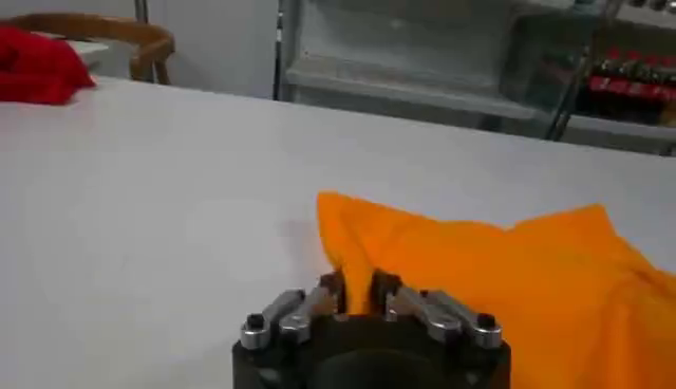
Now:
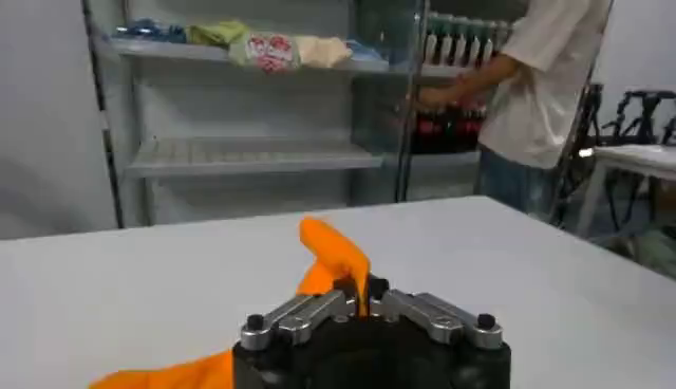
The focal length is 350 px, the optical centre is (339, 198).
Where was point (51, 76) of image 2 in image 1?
out of view
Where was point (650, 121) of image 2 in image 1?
out of view
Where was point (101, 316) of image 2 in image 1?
[304, 154]
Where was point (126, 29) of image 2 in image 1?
out of view
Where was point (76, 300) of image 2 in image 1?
[281, 139]
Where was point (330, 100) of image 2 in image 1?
[485, 41]
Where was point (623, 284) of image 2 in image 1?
out of view
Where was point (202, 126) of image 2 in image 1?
[350, 48]
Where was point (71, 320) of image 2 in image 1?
[282, 150]
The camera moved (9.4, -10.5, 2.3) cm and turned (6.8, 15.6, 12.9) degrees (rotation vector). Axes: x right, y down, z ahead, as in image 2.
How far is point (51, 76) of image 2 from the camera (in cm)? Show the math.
Match in image 1: out of view, so can't triangulate
Depth by eye ≈ 135.9 cm
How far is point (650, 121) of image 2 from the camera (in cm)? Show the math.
Match in image 1: out of view, so can't triangulate
Depth by eye ≈ 224.8 cm
